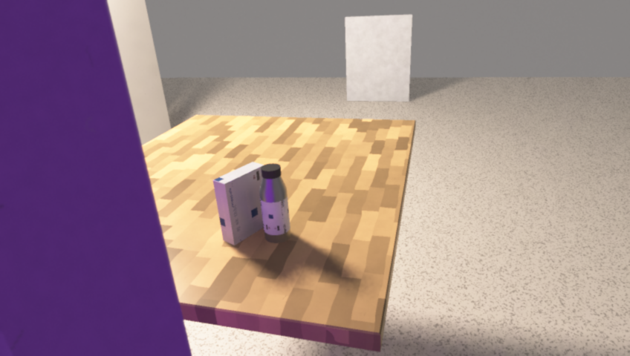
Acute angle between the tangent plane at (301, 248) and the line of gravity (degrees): 90 degrees
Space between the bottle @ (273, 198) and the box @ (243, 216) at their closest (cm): 1.7 centimeters
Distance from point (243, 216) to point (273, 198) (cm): 6.8 centimeters
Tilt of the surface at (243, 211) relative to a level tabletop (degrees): 90 degrees
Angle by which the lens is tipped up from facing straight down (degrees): 65 degrees
